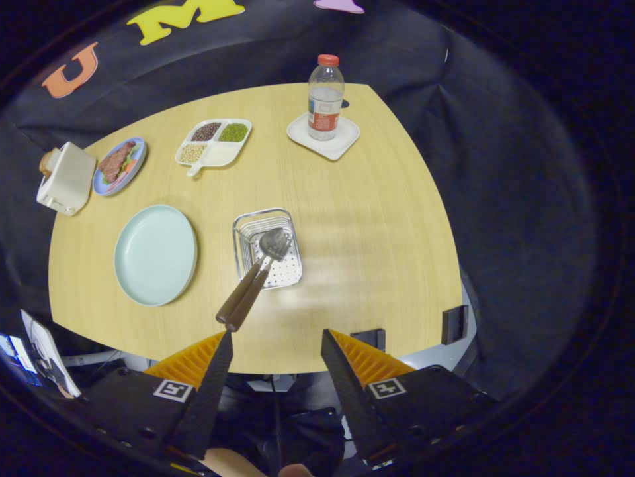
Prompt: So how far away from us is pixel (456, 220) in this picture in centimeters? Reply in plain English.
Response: Somewhere near 78.9 cm.

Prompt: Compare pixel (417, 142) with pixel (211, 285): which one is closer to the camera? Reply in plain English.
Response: Pixel (211, 285) is nearer.

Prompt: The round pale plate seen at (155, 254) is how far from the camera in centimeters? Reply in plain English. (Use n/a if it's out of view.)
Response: Close to 31.4 cm.

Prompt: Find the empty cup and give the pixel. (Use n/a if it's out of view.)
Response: n/a

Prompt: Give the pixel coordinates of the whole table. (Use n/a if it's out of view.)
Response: (368, 218)

